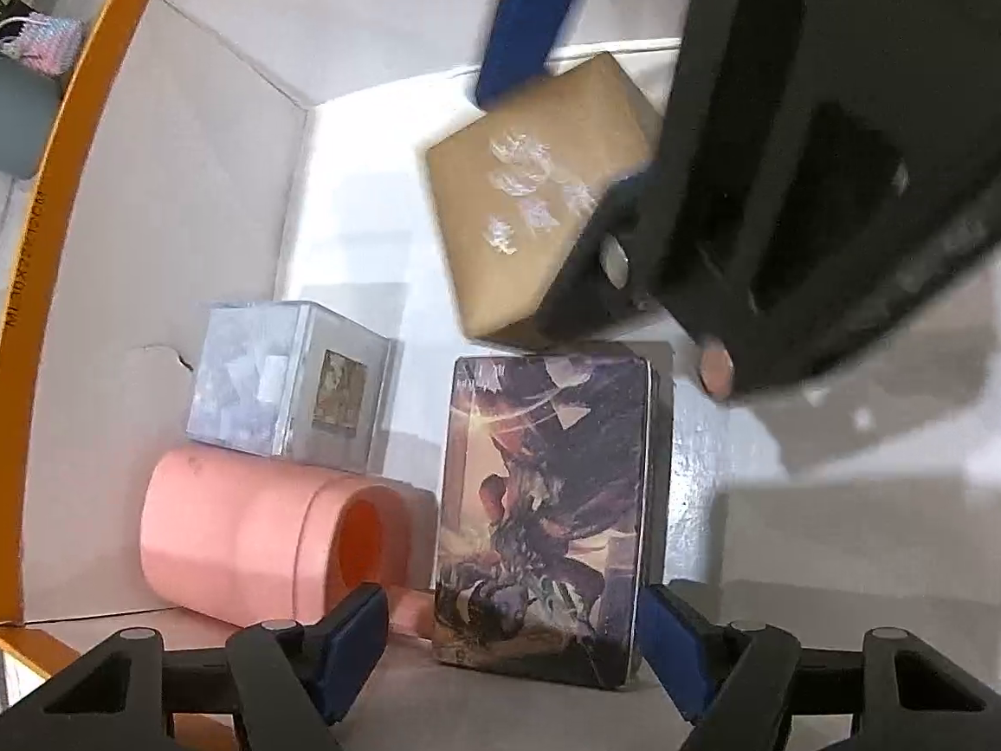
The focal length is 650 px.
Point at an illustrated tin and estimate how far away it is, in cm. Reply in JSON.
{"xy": [544, 508], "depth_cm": 14.7}
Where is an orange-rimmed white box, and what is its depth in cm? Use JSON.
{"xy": [76, 127], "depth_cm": 14.6}
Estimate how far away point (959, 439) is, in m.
0.133
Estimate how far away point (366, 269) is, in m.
0.199
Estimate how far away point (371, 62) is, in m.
0.198
